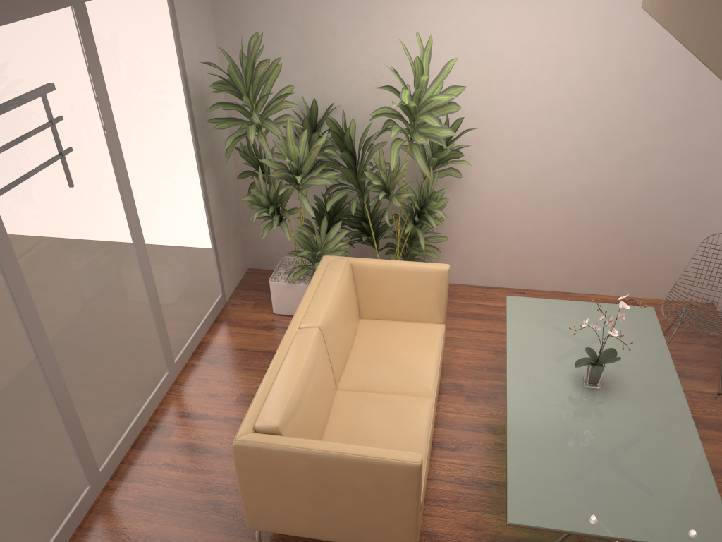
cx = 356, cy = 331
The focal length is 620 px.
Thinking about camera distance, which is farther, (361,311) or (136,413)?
(361,311)

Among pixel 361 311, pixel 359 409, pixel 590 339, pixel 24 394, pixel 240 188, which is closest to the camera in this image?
pixel 24 394

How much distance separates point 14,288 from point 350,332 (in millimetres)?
1897

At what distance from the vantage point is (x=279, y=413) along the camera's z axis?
2.90 metres

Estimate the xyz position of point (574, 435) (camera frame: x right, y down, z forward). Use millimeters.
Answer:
(1089, 518, 3113)

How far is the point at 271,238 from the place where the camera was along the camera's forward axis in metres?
5.49

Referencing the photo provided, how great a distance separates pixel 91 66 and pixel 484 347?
10.2ft

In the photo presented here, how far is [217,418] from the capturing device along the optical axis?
4090mm

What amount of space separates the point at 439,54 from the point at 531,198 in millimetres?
1283

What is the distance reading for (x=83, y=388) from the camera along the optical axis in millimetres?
3355

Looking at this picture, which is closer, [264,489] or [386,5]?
[264,489]

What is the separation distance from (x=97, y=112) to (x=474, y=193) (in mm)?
2814

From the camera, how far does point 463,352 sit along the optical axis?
4602 mm

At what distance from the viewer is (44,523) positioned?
3.13m

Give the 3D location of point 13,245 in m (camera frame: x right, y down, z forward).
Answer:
(-1.51, -0.38, 2.75)

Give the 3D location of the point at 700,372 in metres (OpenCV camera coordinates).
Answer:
(2.40, 0.29, 4.34)

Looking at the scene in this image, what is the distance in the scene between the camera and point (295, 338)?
3413 mm

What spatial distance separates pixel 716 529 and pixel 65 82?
358 cm

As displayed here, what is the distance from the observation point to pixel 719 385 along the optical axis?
4.14 m

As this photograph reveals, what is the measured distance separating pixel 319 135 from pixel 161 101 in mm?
1311

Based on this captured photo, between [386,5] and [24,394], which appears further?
[386,5]

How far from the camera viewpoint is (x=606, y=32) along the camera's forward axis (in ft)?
13.4

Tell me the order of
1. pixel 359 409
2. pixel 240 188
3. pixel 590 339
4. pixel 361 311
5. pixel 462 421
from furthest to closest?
pixel 240 188
pixel 361 311
pixel 462 421
pixel 590 339
pixel 359 409
